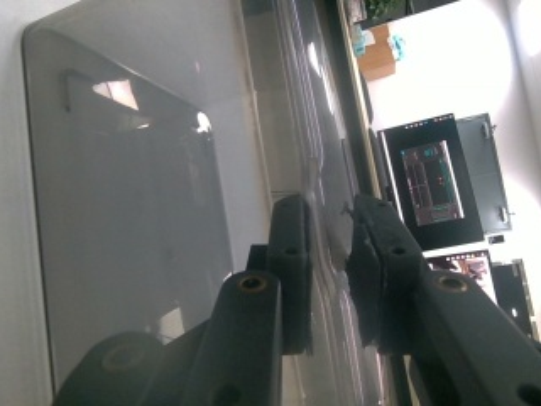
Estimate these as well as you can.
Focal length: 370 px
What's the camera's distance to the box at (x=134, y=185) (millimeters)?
211

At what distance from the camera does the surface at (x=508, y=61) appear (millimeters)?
3641

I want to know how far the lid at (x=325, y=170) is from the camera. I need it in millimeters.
92

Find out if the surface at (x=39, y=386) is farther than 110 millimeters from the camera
Yep

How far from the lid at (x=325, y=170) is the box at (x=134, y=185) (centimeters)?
15.0

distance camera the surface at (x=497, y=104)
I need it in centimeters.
365.8

